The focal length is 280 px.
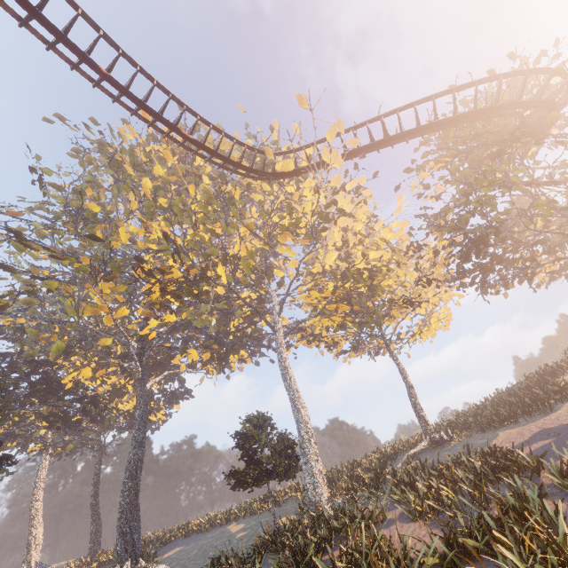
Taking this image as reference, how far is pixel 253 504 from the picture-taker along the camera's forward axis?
2408 centimetres

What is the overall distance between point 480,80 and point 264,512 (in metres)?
31.1

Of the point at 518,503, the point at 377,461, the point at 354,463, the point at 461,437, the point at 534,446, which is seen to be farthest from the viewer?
the point at 354,463

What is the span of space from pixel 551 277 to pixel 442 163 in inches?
758

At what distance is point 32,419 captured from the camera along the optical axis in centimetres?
3272

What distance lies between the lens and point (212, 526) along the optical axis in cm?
2456

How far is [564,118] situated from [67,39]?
24.3 metres

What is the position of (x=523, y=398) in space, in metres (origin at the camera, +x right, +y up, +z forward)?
(17.46, -8.39, 20.73)

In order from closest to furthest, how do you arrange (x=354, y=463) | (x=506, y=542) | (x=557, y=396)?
(x=506, y=542) → (x=557, y=396) → (x=354, y=463)

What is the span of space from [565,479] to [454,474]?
5.69 meters

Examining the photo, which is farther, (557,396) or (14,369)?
(14,369)

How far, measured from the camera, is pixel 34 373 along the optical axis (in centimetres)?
2917

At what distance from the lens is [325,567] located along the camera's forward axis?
9.12 meters

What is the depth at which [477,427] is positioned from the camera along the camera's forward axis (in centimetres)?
2025

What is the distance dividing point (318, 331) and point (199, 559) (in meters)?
17.4

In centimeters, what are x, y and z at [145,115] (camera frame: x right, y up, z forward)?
(-933, 1137, 1920)

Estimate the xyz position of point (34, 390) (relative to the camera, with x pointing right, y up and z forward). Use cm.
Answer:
(-2372, -1016, 2697)

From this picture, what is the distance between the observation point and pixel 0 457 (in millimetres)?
18125

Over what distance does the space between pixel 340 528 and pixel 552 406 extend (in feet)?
49.7

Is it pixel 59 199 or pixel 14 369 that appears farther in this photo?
pixel 14 369

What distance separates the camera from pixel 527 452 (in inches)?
500

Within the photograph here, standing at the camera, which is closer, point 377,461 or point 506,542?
point 506,542

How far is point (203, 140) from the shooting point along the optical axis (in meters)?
17.1
